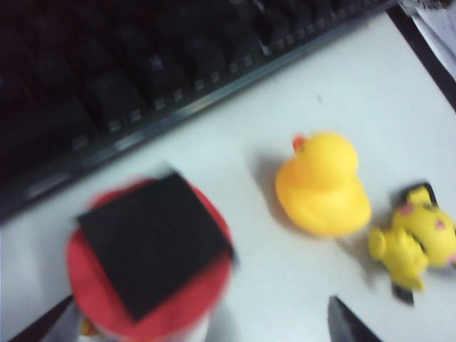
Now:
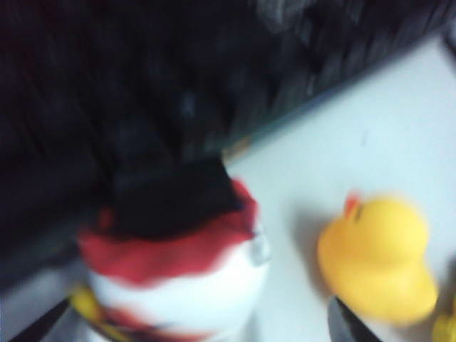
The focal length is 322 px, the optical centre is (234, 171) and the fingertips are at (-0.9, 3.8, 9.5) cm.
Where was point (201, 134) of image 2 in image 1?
[169, 85]
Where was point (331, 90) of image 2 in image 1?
[286, 50]
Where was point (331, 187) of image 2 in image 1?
[289, 134]
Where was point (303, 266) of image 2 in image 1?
[263, 199]
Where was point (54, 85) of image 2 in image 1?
[44, 46]
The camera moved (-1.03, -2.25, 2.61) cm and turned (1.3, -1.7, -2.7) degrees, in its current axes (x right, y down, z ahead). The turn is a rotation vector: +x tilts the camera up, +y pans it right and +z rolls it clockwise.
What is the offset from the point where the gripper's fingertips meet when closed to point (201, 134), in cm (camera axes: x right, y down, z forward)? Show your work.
Match in image 1: (169, 85)
Lens distortion: small
Corrected for the turn = (169, 85) rotated by (-1.3, 1.7, 2.7) degrees = (183, 91)
Parallax in y = 91 − 134 = -43 px
Pixels from centre = 91 − 171 = -80 px
Depth = (focal length × move down − pixels from centre × move ahead) ÷ parallax = (322 × (-2.25) − (-80) × 2.61) ÷ (-43) = (-724.5 − (-208.8)) ÷ (-43) = -515.7 ÷ (-43) = 12.0 cm
Right of the camera = (x − centre x) × depth ÷ focal length = (201 − 234) × 12.0 ÷ 322 = -1.2 cm
Down from the camera = (y − centre y) × depth ÷ focal length = (134 − 171) × 12.0 ÷ 322 = -1.4 cm
From the fingertips = (right, down, depth) − fingertips = (-1.2, -1.4, 12.0) − (-0.9, 3.8, 9.5) = (-0.3, -5.2, 2.5) cm
Between the fingers? no
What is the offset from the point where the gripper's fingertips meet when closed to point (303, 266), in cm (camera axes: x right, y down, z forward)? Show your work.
Match in image 1: (263, 199)
Lens distortion: small
Corrected for the turn = (263, 199) rotated by (-1.3, 1.7, 2.7) degrees = (271, 208)
Parallax in y = 208 − 266 = -58 px
Pixels from centre = 208 − 171 = 37 px
Depth = (focal length × move down − pixels from centre × move ahead) ÷ parallax = (322 × (-2.25) − 37 × 2.61) ÷ (-58) = (-724.5 − 96.57) ÷ (-58) = -821.07 ÷ (-58) = 14.2 cm
Right of the camera = (x − centre x) × depth ÷ focal length = (303 − 234) × 14.2 ÷ 322 = 3.0 cm
Down from the camera = (y − centre y) × depth ÷ focal length = (266 − 171) × 14.2 ÷ 322 = 4.2 cm
From the fingertips = (right, down, depth) − fingertips = (3.0, 4.2, 14.2) − (-0.9, 3.8, 9.5) = (3.9, 0.4, 4.7) cm
Between the fingers? no
